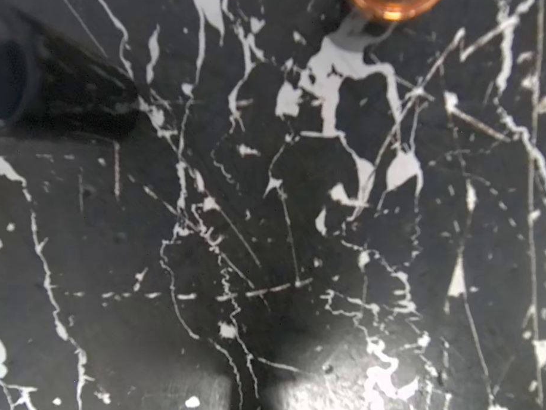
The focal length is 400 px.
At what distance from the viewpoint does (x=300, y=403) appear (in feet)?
0.367

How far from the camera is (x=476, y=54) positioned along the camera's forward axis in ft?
0.331

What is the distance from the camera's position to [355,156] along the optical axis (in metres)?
0.104

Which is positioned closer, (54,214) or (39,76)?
(39,76)

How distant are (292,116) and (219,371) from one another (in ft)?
0.226

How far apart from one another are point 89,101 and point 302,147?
0.050 meters

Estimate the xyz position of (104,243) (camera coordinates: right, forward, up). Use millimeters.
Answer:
(-46, 107, -10)

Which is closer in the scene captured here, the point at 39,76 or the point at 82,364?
the point at 39,76

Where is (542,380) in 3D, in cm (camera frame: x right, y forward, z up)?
(7.6, 11.1, -4.7)

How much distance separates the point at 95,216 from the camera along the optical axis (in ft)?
0.347

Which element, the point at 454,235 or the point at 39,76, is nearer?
the point at 39,76

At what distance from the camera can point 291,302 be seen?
10.8 cm

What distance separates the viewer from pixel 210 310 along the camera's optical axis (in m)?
0.109

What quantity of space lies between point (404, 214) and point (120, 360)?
0.088 metres

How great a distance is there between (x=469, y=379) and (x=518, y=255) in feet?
0.116

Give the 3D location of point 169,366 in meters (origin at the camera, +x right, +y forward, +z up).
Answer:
(-0.030, 0.111, -0.044)

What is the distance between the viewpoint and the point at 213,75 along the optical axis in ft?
0.333

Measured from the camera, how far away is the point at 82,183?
0.105 meters

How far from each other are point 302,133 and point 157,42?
41 millimetres

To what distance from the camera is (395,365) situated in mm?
110

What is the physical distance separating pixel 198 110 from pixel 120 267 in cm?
4.4
